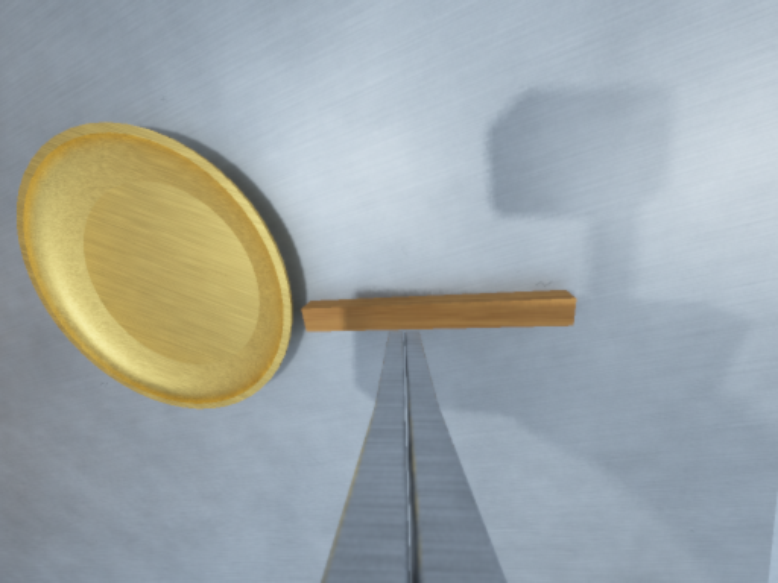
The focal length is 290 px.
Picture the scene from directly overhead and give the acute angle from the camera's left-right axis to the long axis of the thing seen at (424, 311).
6°
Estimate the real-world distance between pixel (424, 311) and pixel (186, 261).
13.8 cm
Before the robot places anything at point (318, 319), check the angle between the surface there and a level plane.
0°
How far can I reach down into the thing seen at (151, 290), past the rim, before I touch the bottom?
1.2 cm
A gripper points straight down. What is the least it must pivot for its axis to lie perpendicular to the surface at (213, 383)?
22°
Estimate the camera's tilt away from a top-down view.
22°
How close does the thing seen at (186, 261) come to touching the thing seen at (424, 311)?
0.5 cm
